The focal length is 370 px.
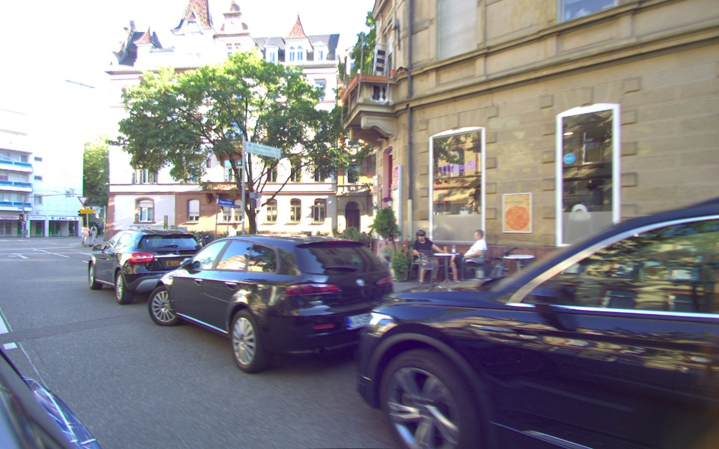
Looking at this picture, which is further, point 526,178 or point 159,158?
point 159,158

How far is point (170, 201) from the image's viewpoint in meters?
37.7

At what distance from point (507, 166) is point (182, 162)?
2757cm

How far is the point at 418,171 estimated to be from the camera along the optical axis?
10111 millimetres

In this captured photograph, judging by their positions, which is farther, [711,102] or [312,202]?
[312,202]

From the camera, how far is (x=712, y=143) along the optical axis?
21.1 feet

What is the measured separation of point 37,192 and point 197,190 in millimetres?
36453

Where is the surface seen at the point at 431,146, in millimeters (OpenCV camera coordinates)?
(2051, -1973, 9865)

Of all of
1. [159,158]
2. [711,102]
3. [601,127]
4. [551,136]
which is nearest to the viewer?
[711,102]

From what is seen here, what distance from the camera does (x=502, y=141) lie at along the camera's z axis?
8.67 m

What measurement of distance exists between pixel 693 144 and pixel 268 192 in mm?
33583

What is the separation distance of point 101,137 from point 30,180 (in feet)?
49.4

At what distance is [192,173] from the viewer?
101 feet

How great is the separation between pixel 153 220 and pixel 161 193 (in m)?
2.73

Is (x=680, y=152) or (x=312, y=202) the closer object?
(x=680, y=152)

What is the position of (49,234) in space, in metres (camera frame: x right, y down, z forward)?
(-49.46, 1.77, 60.62)

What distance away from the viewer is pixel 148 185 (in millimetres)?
38277

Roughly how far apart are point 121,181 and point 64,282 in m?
31.8

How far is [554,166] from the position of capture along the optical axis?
796 centimetres

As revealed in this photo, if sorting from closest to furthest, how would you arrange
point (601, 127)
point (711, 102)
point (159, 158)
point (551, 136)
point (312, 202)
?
point (711, 102)
point (551, 136)
point (601, 127)
point (159, 158)
point (312, 202)

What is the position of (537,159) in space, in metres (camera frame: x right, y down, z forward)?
(4.02, -1.35, 8.18)

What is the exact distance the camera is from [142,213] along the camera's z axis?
38.6 m

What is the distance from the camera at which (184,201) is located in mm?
37466
